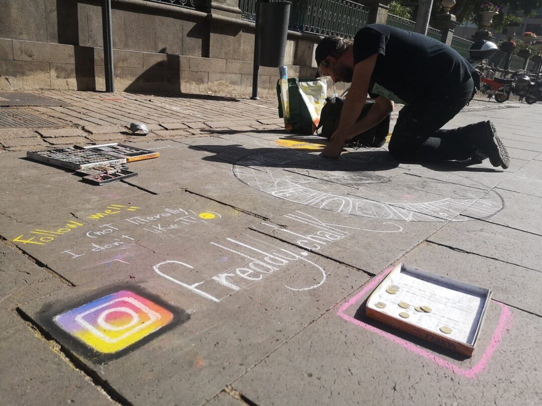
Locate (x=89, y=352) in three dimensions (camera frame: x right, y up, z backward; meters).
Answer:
(-0.55, -0.45, -1.28)

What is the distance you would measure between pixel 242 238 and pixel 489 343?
117 cm

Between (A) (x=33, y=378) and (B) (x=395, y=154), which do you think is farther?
(B) (x=395, y=154)

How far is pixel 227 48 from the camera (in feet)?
29.4

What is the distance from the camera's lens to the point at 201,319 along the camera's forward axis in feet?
4.88

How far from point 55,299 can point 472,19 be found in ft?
117

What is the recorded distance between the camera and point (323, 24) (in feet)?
36.9

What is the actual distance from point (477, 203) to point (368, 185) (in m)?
0.79

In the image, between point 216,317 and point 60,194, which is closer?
point 216,317

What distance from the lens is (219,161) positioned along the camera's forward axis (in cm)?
369

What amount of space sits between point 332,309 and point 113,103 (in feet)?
17.8

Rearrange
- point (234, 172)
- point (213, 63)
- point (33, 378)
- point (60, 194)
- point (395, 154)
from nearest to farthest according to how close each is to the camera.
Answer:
point (33, 378)
point (60, 194)
point (234, 172)
point (395, 154)
point (213, 63)

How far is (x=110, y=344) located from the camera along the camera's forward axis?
132 cm

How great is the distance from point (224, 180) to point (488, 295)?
1.98 m

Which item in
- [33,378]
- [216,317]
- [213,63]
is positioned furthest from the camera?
[213,63]

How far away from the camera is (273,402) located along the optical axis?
3.79 feet

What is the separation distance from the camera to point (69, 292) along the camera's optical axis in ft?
5.15

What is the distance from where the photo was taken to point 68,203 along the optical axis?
8.03 ft

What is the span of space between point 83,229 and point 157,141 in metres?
2.28

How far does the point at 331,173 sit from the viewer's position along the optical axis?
3.64 metres

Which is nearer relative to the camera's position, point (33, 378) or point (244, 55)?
point (33, 378)

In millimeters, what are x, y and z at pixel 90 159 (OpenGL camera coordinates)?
(-1368, 333, -3234)

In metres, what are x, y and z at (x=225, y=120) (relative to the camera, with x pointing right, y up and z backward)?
(-0.64, 1.15, -5.92)
